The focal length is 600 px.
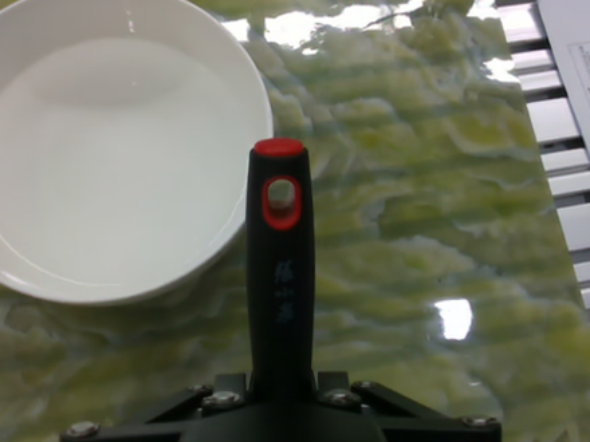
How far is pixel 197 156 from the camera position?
0.380 m

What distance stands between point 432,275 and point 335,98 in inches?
5.50

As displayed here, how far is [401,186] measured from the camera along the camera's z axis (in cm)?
41.4

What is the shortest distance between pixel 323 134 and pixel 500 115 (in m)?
0.129

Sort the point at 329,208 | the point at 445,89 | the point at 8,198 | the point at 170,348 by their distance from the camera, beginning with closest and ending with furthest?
the point at 8,198 → the point at 170,348 → the point at 329,208 → the point at 445,89

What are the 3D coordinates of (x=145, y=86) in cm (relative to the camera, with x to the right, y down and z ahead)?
(-9.5, -8.6, 38.6)

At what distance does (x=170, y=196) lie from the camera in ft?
1.234

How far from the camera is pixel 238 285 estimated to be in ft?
1.275

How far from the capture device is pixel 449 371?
1.268 feet

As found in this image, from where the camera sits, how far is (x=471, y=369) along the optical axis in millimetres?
388

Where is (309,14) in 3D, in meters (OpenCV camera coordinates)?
(0.010, -0.151, 0.441)

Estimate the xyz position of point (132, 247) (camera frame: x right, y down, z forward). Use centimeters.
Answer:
(-9.7, 1.6, 36.3)

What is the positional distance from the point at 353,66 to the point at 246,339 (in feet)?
0.676

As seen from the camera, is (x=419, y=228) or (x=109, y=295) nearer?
(x=109, y=295)

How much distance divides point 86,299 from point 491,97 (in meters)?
0.308

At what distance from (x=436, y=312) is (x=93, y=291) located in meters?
0.213

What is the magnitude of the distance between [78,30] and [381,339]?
26.7cm

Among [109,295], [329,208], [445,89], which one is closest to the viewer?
[109,295]

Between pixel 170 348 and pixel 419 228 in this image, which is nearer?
pixel 170 348

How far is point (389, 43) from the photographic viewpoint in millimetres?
441

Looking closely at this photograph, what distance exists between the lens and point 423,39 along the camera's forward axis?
44.4 cm

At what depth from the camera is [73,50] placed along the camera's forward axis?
37.3cm

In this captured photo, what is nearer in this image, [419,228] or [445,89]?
[419,228]
